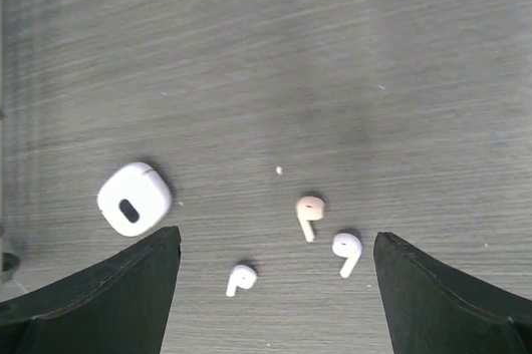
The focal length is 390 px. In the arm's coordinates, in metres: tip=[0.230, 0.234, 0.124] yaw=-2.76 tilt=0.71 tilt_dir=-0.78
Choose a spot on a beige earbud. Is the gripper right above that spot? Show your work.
Beige earbud: pixel (308, 206)
Spot straight below the gripper: (334, 187)
Gap right in the picture ≈ -0.014 m
Gap up in the picture ≈ -0.011 m
Picture right, in the arm's axes = (cos(yaw), sin(yaw)) = (cos(-2.76), sin(-2.76)) = (-0.928, -0.372)
Picture up, in the arm's axes = (-sin(yaw), cos(yaw)) = (0.372, -0.928)
Move = gap right × picture right + gap up × picture up = -0.014 × (-0.928, -0.372) + (-0.011) × (0.372, -0.928) = (0.009, 0.015) m
Target = tip + move = (0.230, 0.234) + (0.009, 0.015) = (0.239, 0.249) m
Distance to move = √(0.009² + 0.015²) = 0.017 m
Lined up (within 0.02 m)? 0.017 < 0.02, so yes
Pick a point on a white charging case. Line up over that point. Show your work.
White charging case: pixel (135, 198)
Spot straight below the gripper: (334, 187)
Gap right in the picture ≈ -0.132 m
Gap up in the picture ≈ -0.012 m
Picture right, in the arm's axes = (cos(yaw), sin(yaw)) = (cos(-2.76), sin(-2.76)) = (-0.928, -0.372)
Picture up, in the arm's axes = (-sin(yaw), cos(yaw)) = (0.372, -0.928)
Move = gap right × picture right + gap up × picture up = -0.132 × (-0.928, -0.372) + (-0.012) × (0.372, -0.928) = (0.118, 0.060) m
Target = tip + move = (0.230, 0.234) + (0.118, 0.060) = (0.348, 0.294) m
Distance to move = √(0.118² + 0.060²) = 0.132 m
Lined up already (within 0.02 m)? 0.132 ≥ 0.02, so no
